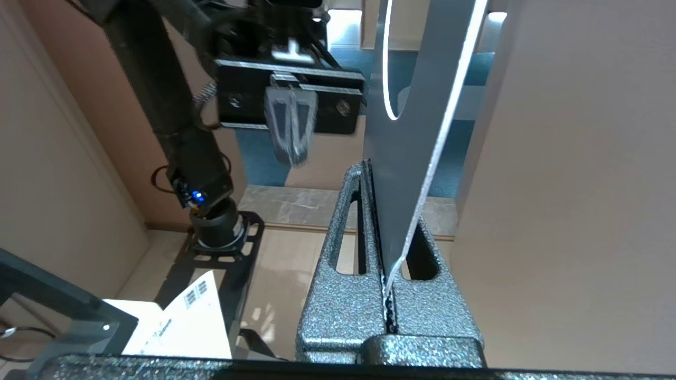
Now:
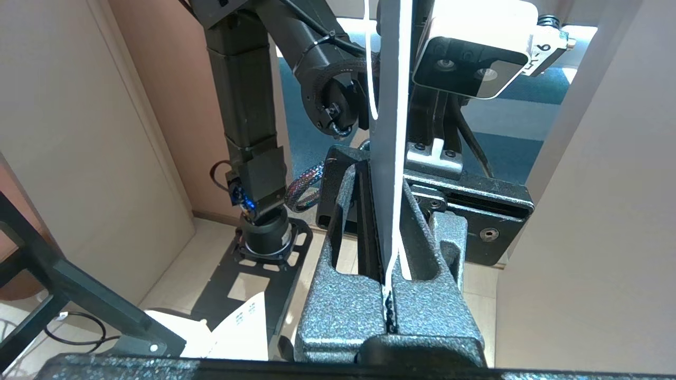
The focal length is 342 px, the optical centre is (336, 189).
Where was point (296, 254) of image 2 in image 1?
[249, 244]
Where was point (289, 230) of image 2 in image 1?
[239, 221]
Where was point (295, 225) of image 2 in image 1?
[246, 216]
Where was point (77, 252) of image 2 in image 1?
hidden
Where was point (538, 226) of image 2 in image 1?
[475, 198]
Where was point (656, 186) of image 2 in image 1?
[549, 144]
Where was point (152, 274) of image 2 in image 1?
[107, 291]
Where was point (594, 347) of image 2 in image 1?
[519, 289]
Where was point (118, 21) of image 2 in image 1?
[40, 32]
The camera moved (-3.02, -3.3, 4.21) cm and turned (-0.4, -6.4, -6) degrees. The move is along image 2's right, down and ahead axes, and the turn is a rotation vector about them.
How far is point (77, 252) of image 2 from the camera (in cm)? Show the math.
Same point in image 1: hidden, so can't triangulate
Depth by eye ≈ 88.3 cm
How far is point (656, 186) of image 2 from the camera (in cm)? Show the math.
Same point in image 1: (549, 144)
Lens distortion: too large to triangulate
Depth by eye ≈ 45.0 cm
